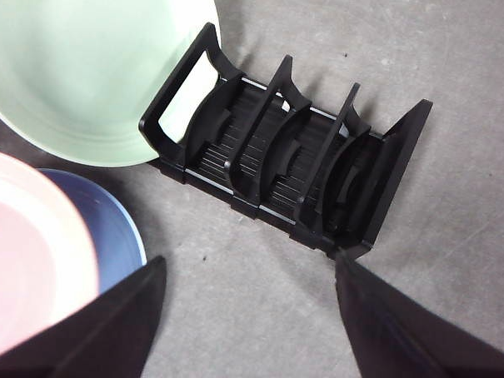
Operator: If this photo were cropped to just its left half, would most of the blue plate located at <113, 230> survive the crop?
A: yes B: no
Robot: A
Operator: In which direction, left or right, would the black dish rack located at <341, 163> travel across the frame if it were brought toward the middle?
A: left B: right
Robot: A
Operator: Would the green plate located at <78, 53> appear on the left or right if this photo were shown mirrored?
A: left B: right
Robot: B
